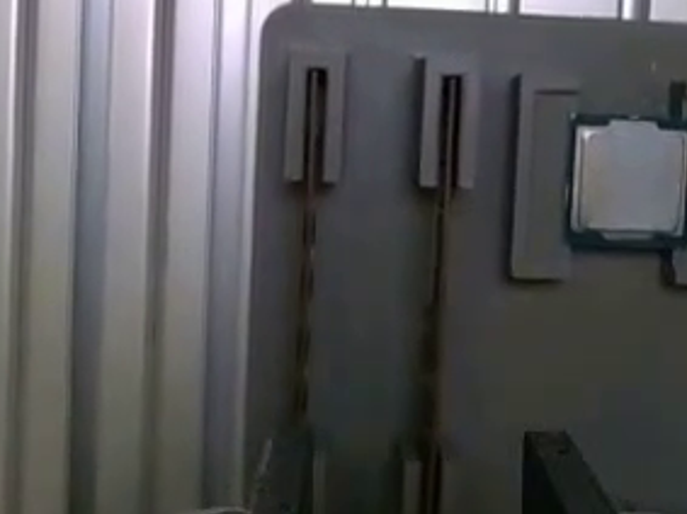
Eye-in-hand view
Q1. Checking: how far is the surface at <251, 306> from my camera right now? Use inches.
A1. 11.0

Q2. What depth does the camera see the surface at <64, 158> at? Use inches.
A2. 11.0

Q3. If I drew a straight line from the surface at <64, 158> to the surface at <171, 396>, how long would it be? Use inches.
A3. 3.0

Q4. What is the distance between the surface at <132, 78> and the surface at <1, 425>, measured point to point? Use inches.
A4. 4.3

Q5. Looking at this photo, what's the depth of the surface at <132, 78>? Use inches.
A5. 10.8

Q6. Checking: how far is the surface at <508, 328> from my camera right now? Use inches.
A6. 11.1

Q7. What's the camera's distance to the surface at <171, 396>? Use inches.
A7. 11.4

